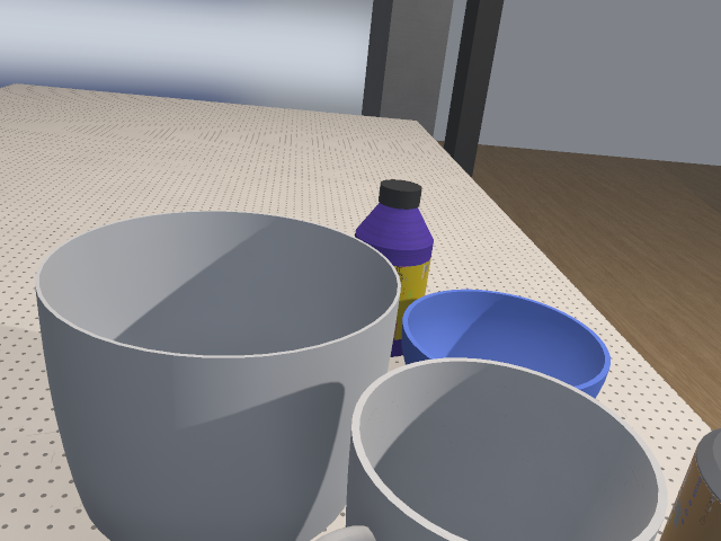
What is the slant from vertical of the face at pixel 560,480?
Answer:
4°.
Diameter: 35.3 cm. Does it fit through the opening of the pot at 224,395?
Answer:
No.
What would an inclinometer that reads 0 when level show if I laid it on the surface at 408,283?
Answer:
90°.
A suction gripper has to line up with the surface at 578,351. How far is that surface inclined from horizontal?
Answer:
78°.
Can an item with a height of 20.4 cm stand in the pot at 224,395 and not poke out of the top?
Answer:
No.
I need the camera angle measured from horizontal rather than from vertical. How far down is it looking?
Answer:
23°.
